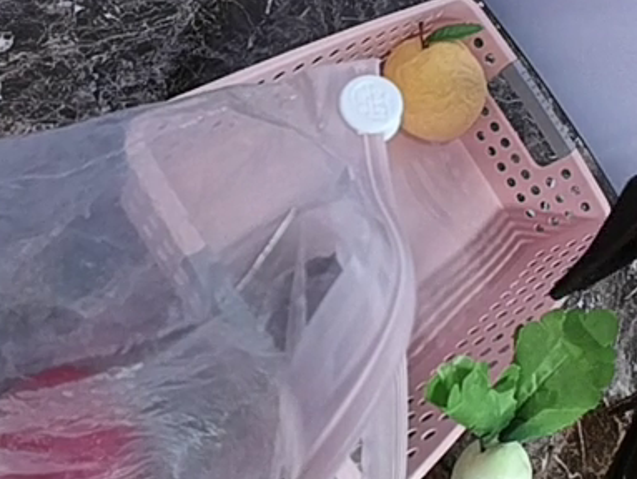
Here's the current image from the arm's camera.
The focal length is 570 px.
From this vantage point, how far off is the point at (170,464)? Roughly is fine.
~24 cm
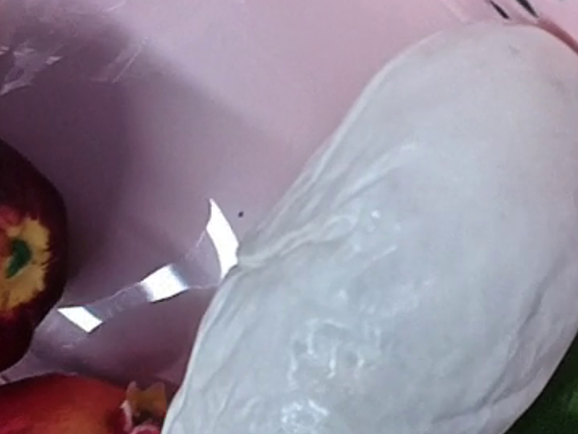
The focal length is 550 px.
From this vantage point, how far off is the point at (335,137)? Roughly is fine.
~8 cm
